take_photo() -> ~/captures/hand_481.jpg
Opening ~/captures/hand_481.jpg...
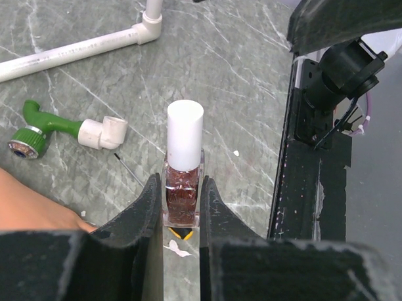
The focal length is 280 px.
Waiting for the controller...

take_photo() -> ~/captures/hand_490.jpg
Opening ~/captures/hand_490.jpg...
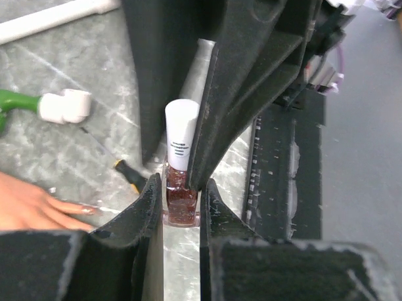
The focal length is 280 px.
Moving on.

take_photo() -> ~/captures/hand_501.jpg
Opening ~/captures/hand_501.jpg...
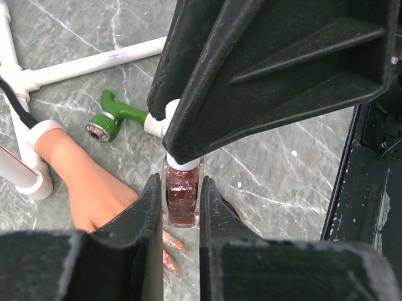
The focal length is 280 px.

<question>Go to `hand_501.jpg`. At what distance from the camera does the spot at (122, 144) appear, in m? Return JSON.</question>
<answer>{"answer_m": 0.438}</answer>
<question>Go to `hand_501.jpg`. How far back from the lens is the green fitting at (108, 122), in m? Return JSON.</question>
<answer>{"answer_m": 0.416}</answer>
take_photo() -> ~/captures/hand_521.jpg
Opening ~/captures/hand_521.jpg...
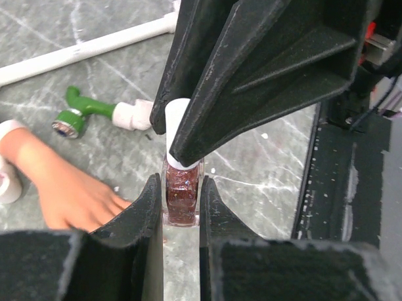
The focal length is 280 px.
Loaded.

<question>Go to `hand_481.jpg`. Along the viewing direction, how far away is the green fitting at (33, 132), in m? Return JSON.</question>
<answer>{"answer_m": 0.367}</answer>
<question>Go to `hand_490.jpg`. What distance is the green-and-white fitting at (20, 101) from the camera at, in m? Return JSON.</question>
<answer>{"answer_m": 0.373}</answer>
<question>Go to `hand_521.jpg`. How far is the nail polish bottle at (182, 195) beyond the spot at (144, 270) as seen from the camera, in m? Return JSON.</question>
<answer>{"answer_m": 0.063}</answer>
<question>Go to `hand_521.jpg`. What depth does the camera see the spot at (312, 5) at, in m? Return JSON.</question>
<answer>{"answer_m": 0.097}</answer>
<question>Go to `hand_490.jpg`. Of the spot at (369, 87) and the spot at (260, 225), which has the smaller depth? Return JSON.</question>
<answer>{"answer": "spot at (260, 225)"}</answer>
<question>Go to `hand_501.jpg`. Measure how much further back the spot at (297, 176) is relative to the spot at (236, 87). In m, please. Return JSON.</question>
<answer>{"answer_m": 0.344}</answer>
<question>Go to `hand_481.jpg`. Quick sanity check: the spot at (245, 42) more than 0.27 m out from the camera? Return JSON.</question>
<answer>{"answer": true}</answer>
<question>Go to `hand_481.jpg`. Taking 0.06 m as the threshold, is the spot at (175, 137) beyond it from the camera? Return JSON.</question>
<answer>{"answer": true}</answer>
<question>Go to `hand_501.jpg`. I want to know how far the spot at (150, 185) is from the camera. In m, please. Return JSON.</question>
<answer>{"answer_m": 0.125}</answer>
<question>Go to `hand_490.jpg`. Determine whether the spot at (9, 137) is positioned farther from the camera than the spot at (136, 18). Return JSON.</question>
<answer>{"answer": true}</answer>
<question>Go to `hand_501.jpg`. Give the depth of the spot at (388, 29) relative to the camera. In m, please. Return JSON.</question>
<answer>{"answer_m": 0.085}</answer>
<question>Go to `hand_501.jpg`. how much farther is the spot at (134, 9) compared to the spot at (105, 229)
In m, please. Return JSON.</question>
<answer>{"answer_m": 0.481}</answer>
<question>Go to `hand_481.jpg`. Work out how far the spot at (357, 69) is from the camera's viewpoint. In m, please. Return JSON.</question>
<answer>{"answer_m": 0.416}</answer>
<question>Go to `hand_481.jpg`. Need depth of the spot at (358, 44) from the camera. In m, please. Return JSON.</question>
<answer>{"answer_m": 0.414}</answer>
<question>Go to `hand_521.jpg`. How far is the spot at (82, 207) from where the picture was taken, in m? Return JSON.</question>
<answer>{"answer_m": 0.344}</answer>
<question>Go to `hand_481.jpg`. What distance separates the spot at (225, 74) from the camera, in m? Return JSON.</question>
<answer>{"answer_m": 0.531}</answer>
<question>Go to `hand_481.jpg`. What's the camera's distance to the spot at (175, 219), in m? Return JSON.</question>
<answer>{"answer_m": 0.140}</answer>
